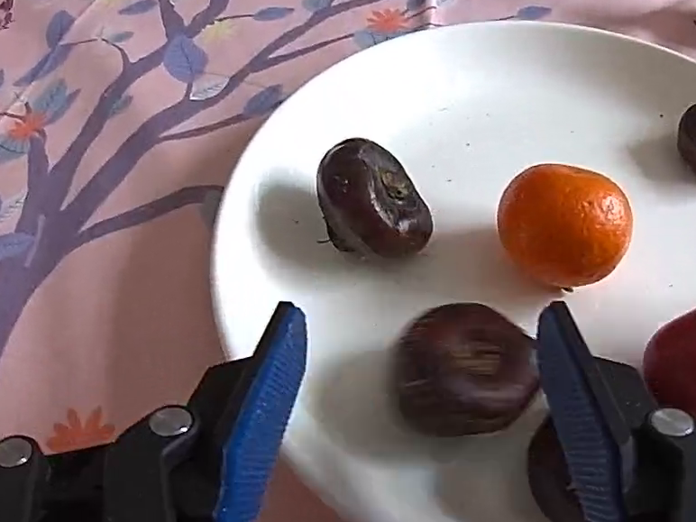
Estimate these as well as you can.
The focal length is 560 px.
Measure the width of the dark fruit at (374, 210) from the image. about 0.034 metres
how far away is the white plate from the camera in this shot about 0.253 metres
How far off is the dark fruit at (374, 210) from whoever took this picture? about 0.175 metres
